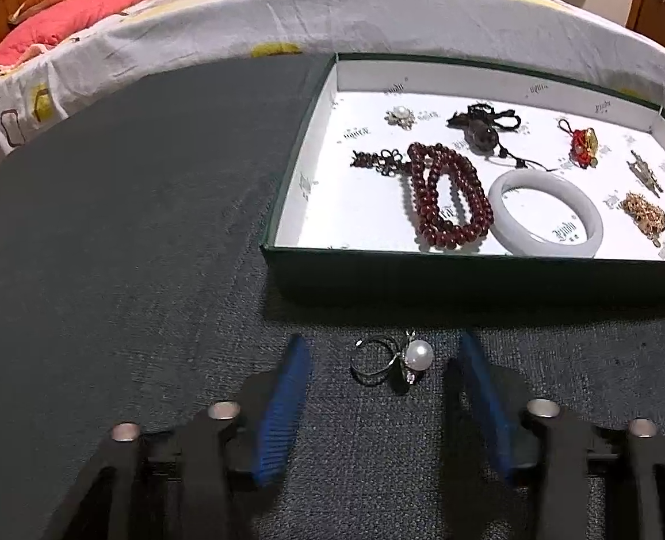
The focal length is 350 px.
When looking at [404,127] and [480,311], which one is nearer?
[480,311]

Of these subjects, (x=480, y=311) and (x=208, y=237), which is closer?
(x=480, y=311)

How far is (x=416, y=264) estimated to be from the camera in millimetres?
117

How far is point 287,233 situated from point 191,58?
18.75 inches

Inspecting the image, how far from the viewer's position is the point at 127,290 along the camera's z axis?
6.38 inches

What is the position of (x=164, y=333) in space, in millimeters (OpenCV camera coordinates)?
(-77, 29, 145)

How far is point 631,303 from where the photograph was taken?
12.5cm

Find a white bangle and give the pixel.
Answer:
[546,214]

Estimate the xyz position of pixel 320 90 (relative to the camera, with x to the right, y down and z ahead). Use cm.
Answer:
(-1.1, -12.0, 21.6)

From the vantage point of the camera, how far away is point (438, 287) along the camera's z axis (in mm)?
126

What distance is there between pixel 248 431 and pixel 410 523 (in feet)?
0.213

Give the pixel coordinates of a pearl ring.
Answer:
(400, 364)

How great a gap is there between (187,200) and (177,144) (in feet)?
0.276

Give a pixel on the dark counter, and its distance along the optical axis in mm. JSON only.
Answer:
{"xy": [109, 237], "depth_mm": 189}

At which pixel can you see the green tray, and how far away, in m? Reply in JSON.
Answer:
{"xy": [523, 280], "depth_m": 0.117}

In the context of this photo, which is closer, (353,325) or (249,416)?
(249,416)

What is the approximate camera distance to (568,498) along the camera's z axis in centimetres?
4.3

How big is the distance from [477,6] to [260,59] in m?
0.307

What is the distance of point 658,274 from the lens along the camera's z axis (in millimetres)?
104

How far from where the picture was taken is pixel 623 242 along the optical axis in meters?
0.152

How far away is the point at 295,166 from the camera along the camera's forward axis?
0.534ft
